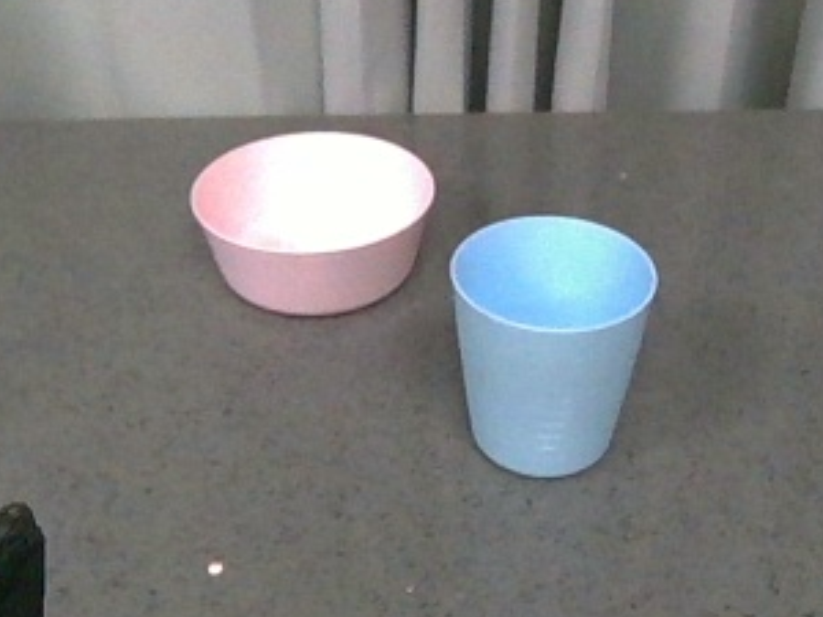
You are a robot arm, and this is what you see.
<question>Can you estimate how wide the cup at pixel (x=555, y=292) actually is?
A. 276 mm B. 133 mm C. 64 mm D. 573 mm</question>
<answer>C.</answer>
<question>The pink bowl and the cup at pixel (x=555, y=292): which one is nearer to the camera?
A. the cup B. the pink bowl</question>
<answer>A.</answer>
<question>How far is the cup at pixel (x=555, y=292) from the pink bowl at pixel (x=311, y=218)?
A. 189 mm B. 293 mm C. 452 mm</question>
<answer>A.</answer>
